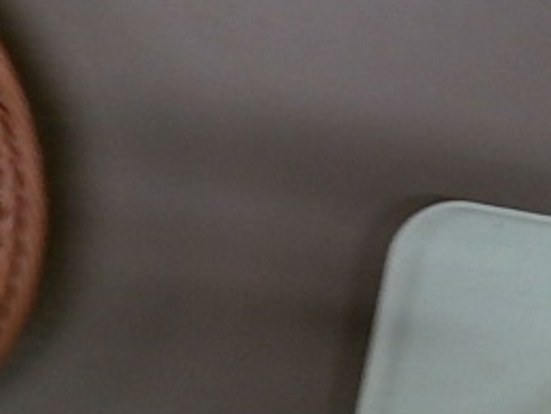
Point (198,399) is 0 inches above the table.
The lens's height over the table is 16 inches.
